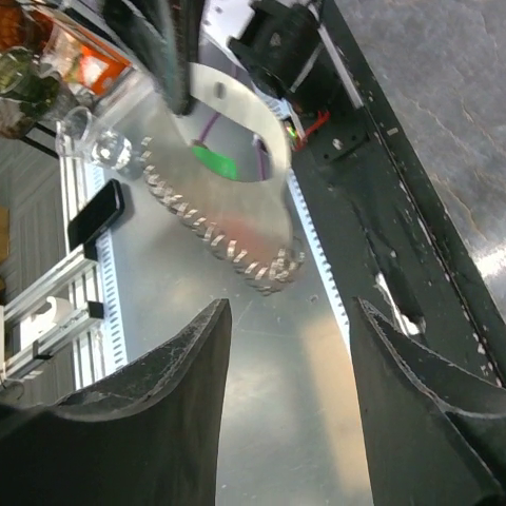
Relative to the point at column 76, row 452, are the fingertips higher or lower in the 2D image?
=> higher
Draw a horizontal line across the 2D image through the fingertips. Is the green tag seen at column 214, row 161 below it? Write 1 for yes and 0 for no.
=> 0
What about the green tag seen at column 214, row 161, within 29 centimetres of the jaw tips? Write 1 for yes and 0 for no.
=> 1
